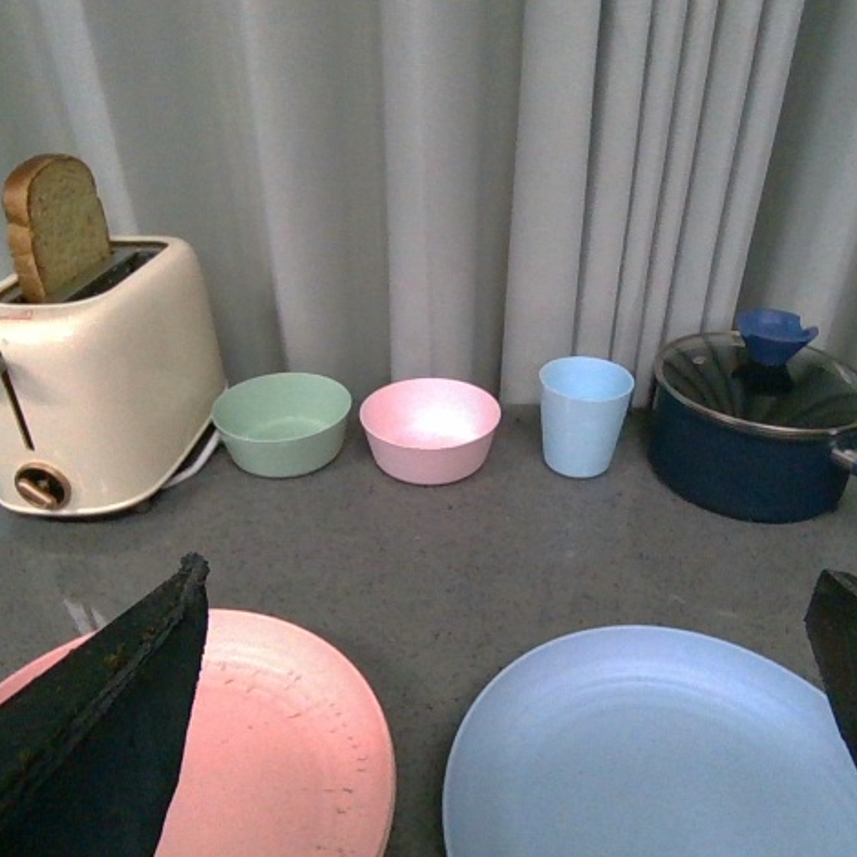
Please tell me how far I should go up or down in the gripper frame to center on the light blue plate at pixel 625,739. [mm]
down by 270 millimetres
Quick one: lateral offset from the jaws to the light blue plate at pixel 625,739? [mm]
right by 91 millimetres
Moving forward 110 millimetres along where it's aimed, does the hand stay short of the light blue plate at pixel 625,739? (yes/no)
yes
